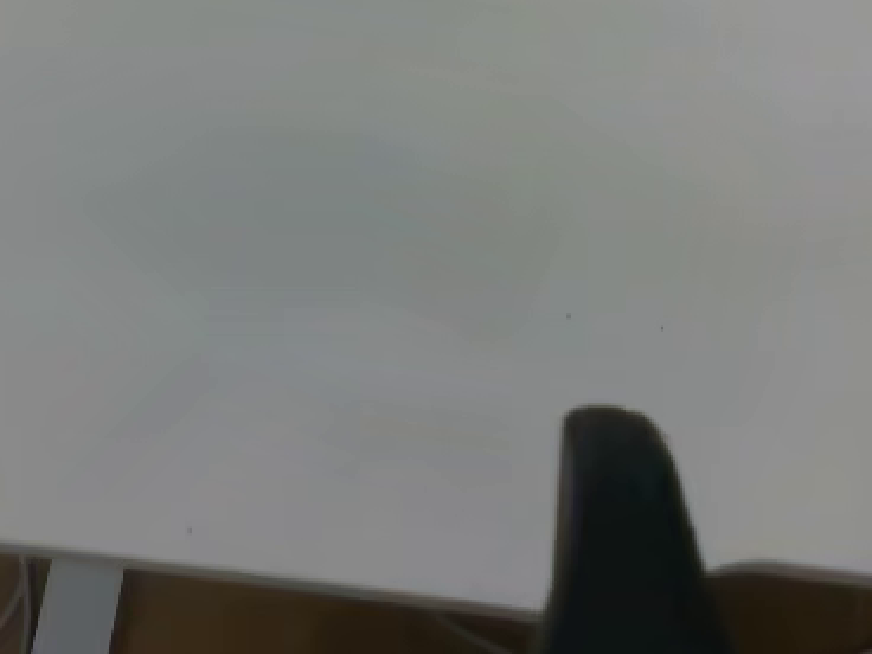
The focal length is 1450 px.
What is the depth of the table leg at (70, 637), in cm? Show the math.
True size ≈ 6.4 cm
Opposite edges: (36, 632), (108, 644)
Apparent size = √((108 - 36)² + (644 - 632)²) = 73 px
Depth = focal length · true size / apparent size = 1450 · 6.4 / 73 = 127.1 cm
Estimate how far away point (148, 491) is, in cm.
45.2
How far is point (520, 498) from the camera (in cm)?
45.5
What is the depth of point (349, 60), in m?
0.521
